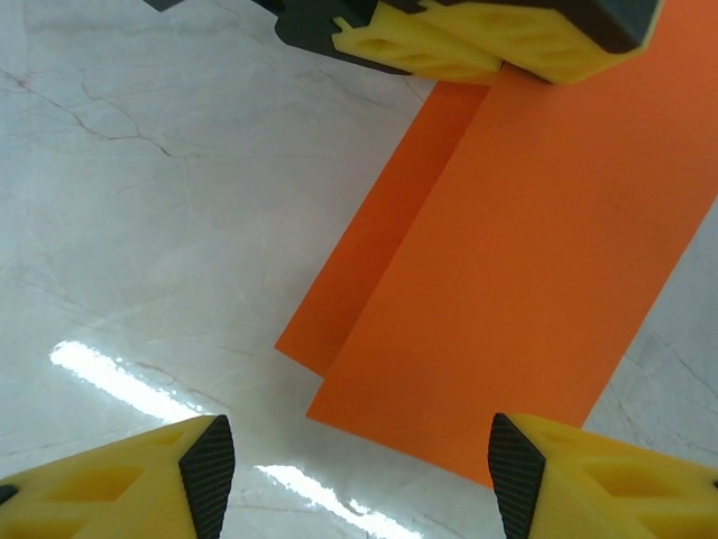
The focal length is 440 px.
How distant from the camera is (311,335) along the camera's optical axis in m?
0.14

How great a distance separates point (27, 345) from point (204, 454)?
0.09m

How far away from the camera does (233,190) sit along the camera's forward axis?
13.9 cm

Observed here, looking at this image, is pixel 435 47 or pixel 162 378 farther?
pixel 162 378

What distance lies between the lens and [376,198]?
14.0 centimetres

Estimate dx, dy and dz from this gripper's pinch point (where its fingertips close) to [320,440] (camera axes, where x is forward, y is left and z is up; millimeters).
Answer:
(44, 12, -18)

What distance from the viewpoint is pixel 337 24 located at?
0.253 feet

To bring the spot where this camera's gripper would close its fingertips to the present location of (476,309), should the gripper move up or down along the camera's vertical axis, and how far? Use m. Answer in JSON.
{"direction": "up", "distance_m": 0.024}

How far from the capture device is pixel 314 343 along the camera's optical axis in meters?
0.14

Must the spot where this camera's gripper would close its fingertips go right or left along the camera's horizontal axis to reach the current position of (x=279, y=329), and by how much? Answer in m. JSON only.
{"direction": "left", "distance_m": 0.025}

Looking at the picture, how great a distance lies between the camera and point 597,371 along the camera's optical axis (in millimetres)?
132

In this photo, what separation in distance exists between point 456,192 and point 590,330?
5.8cm

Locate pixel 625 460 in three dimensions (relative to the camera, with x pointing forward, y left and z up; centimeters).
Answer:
(6.8, -4.2, -3.0)

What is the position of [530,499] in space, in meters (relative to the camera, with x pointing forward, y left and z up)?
(0.073, -0.029, -0.038)

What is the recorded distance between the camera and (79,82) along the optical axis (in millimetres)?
139

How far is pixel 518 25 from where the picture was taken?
6.8 centimetres

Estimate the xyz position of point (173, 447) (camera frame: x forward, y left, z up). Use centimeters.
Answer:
(7.4, 3.1, -3.0)

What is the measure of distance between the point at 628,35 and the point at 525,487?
0.07 meters

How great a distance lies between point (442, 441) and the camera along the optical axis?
0.13 m

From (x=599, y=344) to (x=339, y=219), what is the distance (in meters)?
0.09

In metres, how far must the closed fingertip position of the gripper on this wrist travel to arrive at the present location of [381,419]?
0.04

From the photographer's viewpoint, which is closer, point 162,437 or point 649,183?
point 162,437

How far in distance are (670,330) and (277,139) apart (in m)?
0.14

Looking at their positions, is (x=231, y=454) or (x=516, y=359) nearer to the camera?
(x=231, y=454)

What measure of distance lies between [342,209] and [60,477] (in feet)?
0.32
